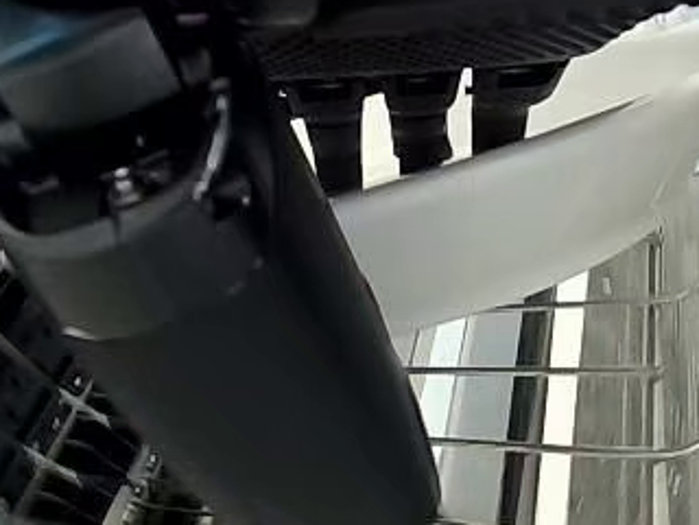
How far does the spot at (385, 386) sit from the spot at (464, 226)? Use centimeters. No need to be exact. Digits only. 5
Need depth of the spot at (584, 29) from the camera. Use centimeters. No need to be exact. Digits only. 6
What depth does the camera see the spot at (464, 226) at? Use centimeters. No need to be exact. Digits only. 12
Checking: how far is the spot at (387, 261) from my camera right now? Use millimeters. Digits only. 114
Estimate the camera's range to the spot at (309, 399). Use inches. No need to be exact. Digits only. 3
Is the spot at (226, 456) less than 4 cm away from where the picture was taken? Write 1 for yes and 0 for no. 0
